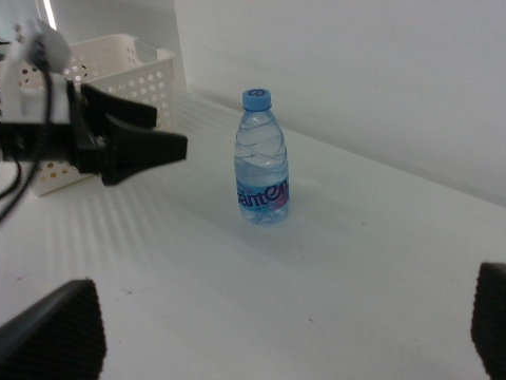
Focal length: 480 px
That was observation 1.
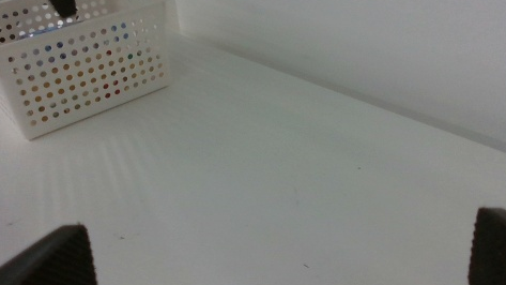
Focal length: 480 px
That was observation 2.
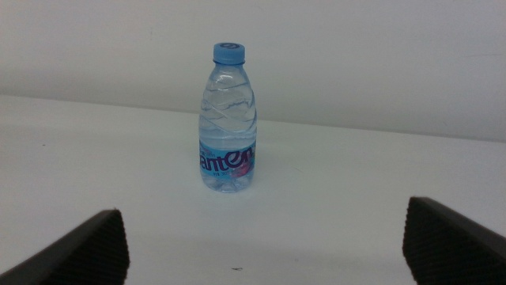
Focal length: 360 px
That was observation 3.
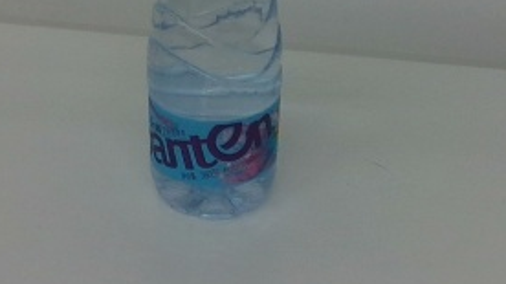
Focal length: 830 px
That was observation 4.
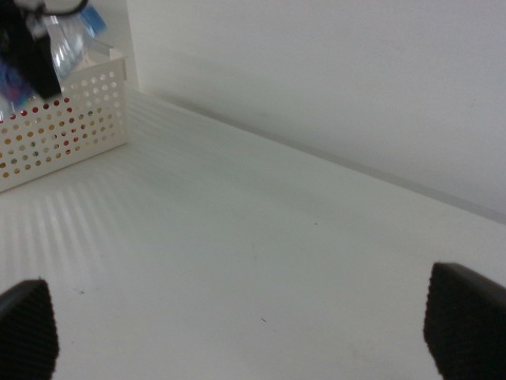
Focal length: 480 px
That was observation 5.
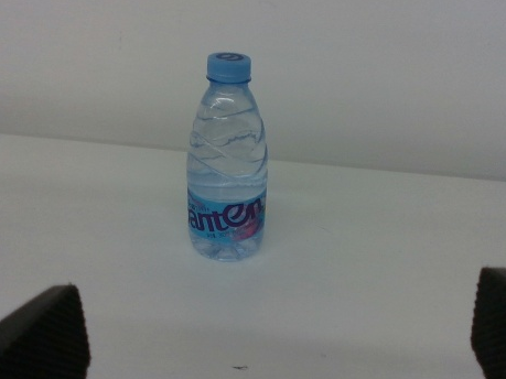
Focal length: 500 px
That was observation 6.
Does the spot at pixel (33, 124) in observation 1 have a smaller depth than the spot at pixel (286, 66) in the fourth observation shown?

Yes.

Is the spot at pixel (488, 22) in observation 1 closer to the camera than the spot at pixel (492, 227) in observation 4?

No.

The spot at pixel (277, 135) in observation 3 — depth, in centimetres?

~54.8 cm.

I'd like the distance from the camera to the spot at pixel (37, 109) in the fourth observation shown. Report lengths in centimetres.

~49.6 cm.

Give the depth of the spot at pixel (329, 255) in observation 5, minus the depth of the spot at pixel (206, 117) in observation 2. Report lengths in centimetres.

-13.8 cm.

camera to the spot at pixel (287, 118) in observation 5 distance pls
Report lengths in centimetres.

~77.5 cm.

